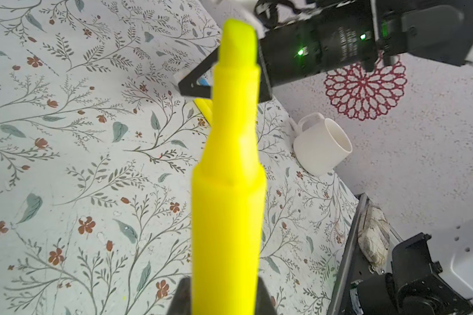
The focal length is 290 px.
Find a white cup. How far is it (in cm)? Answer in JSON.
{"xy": [323, 146], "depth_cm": 57.3}
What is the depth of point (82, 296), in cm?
24.0
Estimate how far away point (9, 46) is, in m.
0.330
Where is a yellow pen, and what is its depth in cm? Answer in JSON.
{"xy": [228, 172], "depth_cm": 5.5}
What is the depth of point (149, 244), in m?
0.300
